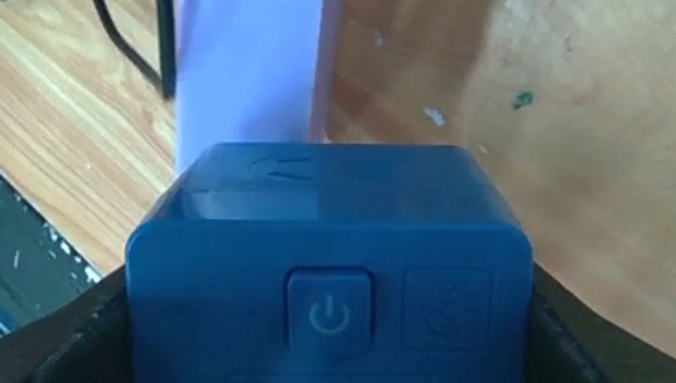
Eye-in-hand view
the surface at (479, 365) depth estimate (inches) = 4.5
3D distance between the surface at (452, 133) and the surface at (479, 365) (inches) = 4.0
farther of the surface at (65, 290) and the surface at (253, 306) = surface at (65, 290)
